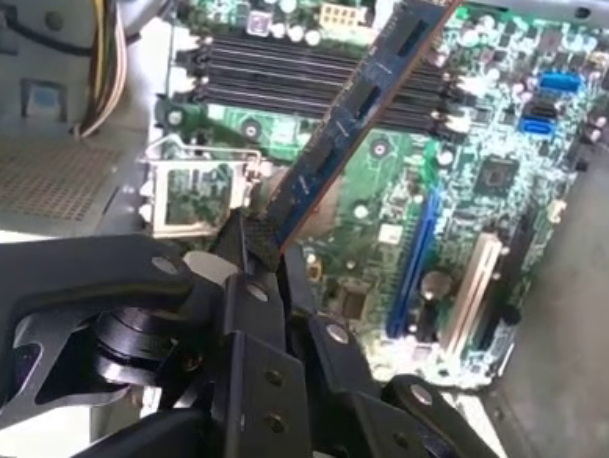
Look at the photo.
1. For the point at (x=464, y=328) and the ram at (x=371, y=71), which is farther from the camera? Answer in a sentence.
My answer is the point at (x=464, y=328).
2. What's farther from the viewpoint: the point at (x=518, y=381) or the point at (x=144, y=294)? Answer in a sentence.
The point at (x=518, y=381) is the more distant one.
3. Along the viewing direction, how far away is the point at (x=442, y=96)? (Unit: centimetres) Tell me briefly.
About 35.2 cm from the camera.
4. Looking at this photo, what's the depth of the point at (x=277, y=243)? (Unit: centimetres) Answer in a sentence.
The point at (x=277, y=243) sits about 15.5 cm away.
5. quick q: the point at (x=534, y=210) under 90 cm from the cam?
Yes
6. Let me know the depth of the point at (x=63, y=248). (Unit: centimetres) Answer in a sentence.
The camera is 9.7 cm from the point at (x=63, y=248).
